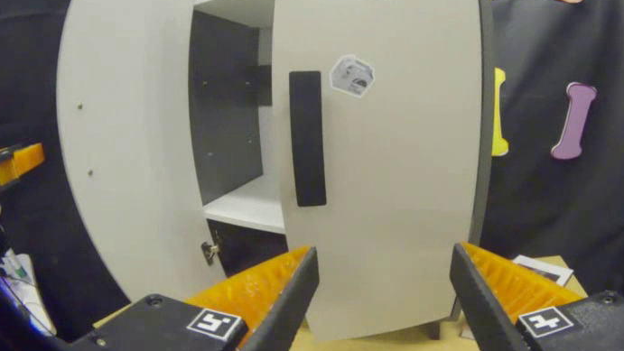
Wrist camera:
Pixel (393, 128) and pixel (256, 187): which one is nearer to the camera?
pixel (393, 128)
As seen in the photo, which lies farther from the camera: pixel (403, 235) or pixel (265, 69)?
pixel (265, 69)
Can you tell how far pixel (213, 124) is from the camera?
about 58.6 centimeters
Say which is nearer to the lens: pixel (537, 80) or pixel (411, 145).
pixel (411, 145)
